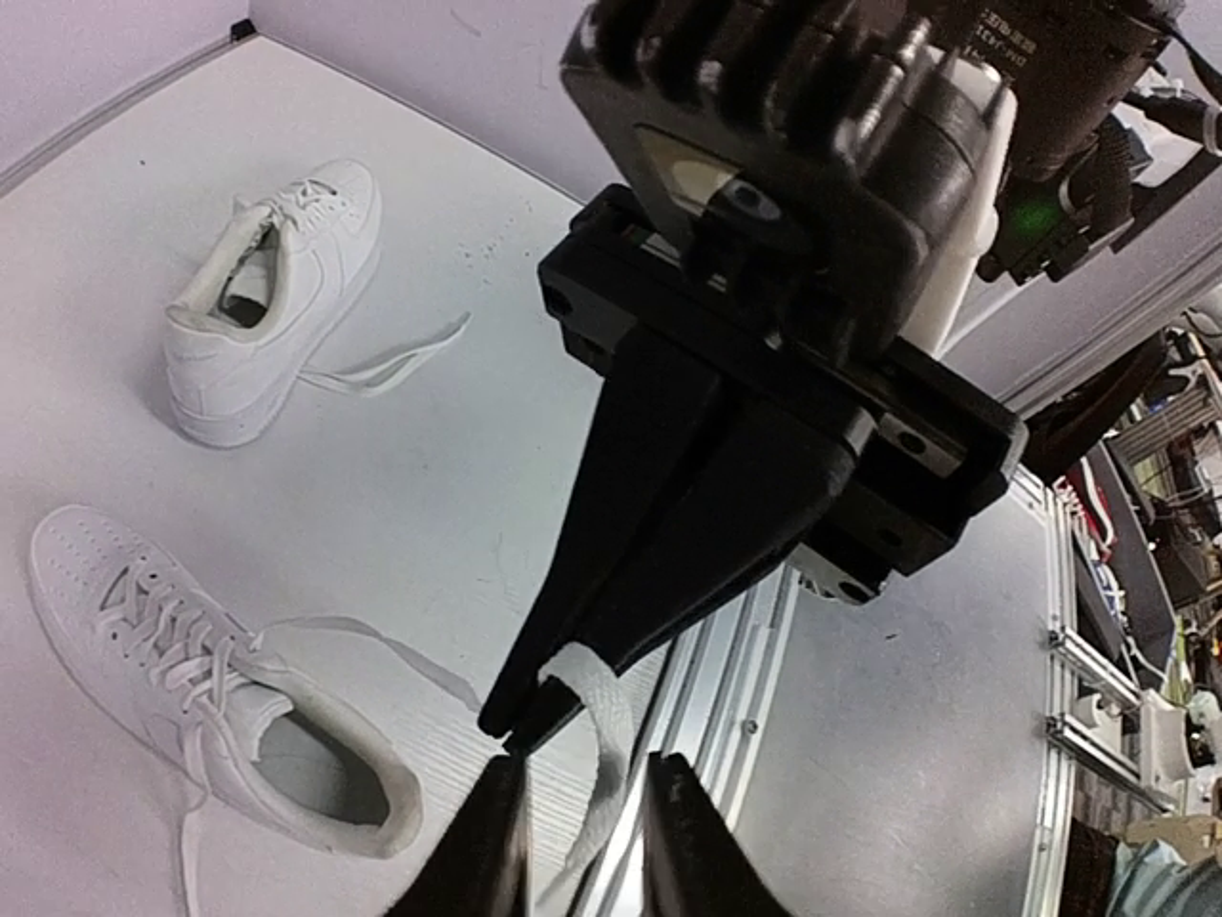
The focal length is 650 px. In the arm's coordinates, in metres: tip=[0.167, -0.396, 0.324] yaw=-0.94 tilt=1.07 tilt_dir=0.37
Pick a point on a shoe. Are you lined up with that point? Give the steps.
Shoe: at (291, 266)
Where the gripper would land if it went straight down: (396, 792)
Error right in the picture ≈ -0.113 m
Error up in the picture ≈ 0.287 m
Picture right, in the arm's axes = (cos(yaw), sin(yaw)) = (cos(-0.94), sin(-0.94)) = (0.590, -0.808)
Picture up, in the arm's axes = (-sin(yaw), cos(yaw)) = (0.808, 0.590)
Move = error right * picture right + error up * picture up = -0.113 * (0.590, -0.808) + 0.287 * (0.808, 0.590) = (0.165, 0.261) m
Target = tip + move = (0.167, -0.396) + (0.165, 0.261) = (0.332, -0.135) m
Distance to move = sqrt(0.165^2 + 0.261^2) = 0.309 m
Lined up (within 0.02 m)? 0.309 >= 0.02, so no
